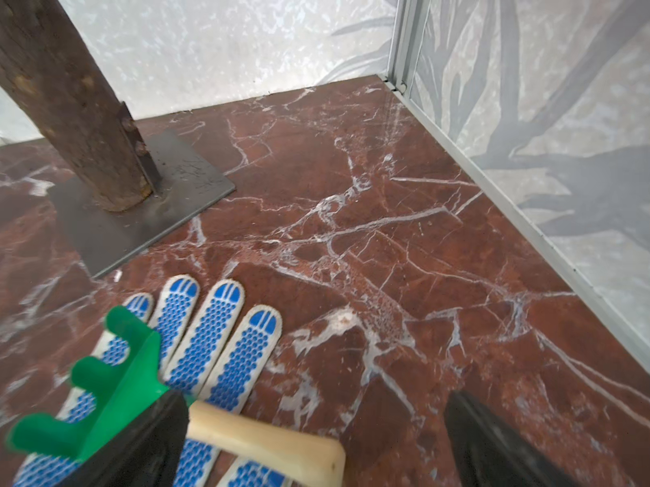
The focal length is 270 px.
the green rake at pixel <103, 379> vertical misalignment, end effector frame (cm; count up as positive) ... -5
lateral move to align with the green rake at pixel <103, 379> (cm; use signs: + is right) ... -12
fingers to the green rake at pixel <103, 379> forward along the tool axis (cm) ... 5
